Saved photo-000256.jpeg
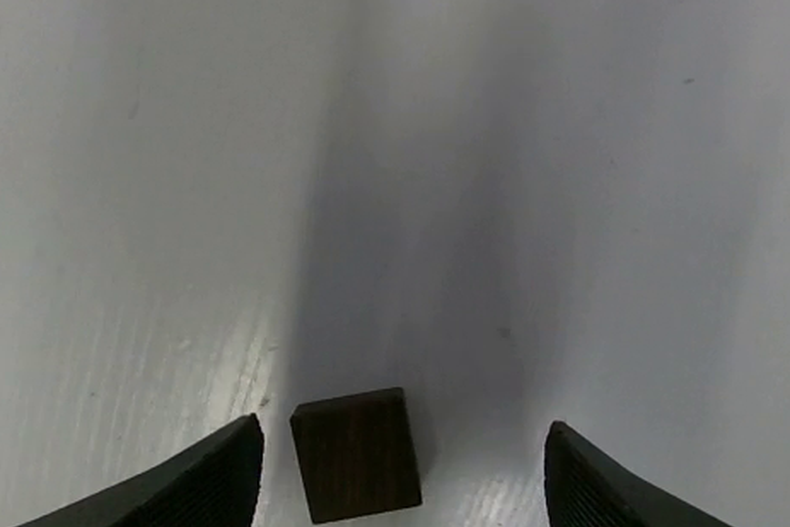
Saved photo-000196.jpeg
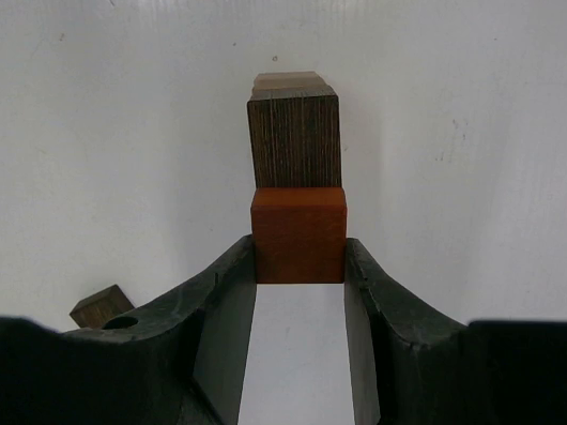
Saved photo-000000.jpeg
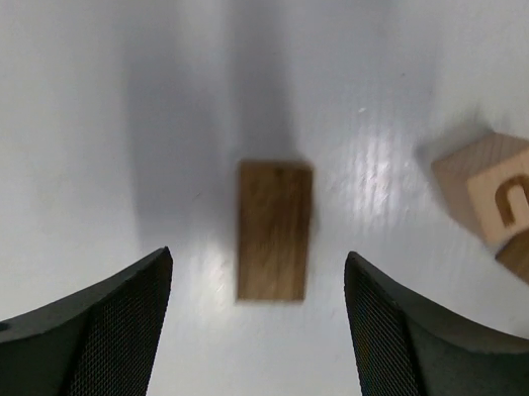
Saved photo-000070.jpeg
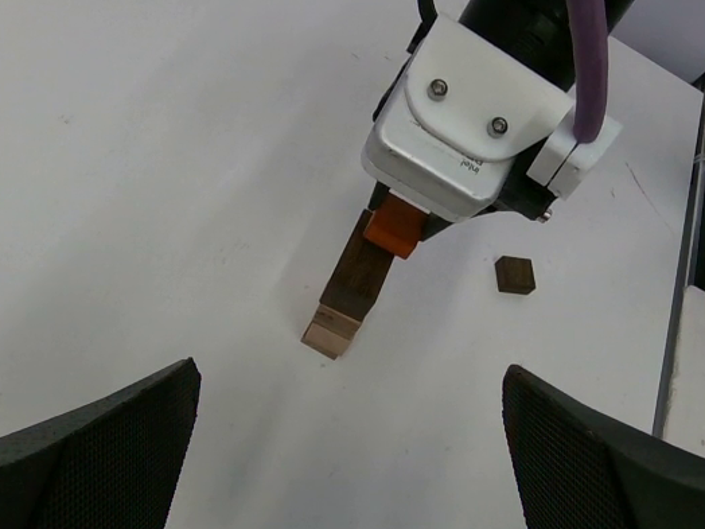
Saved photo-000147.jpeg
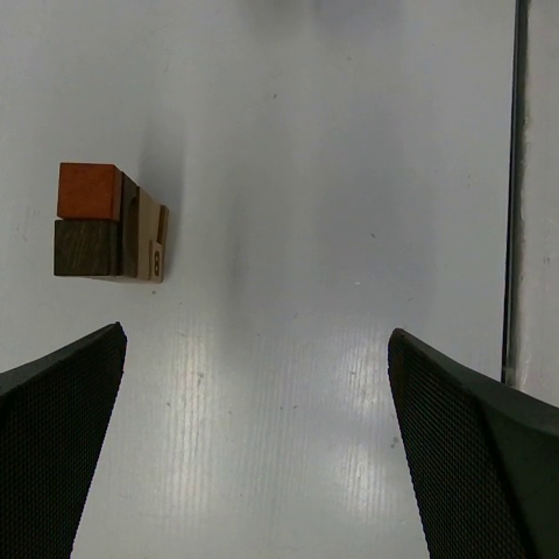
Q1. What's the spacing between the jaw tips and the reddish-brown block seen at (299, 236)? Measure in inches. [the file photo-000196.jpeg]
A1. 0.7 inches

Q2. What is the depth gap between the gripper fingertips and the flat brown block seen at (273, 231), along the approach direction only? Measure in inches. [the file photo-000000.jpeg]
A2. 0.5 inches

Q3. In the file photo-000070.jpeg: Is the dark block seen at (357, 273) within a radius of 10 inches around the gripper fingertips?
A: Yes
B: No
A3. A: Yes

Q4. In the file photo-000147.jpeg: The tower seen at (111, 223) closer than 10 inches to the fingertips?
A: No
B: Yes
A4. B: Yes

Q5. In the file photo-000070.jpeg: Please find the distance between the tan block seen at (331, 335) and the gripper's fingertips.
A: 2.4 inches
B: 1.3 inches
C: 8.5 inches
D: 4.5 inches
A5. C: 8.5 inches

